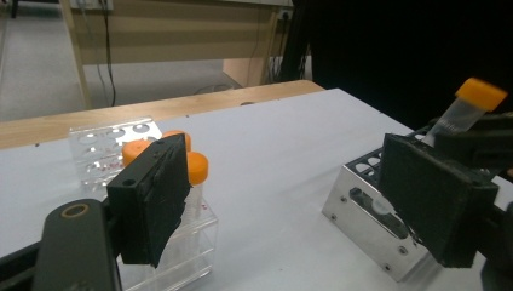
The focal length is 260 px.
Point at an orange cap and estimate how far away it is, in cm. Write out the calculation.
Position in the image: (478, 92)
Edge pixels: (475, 106), (486, 83)
Size in pixels = sqrt((486 - 475)**2 + (106 - 83)**2) = 25 px
Actual size ~ 1.4 cm
Distance = focal length * actual size / size in pixels = 260 * 1.4 / 25 = 14.6 cm
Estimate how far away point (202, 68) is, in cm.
237.0
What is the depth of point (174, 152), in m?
0.083
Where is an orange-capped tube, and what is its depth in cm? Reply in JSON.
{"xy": [128, 152], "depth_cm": 16.3}
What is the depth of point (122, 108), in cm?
45.6
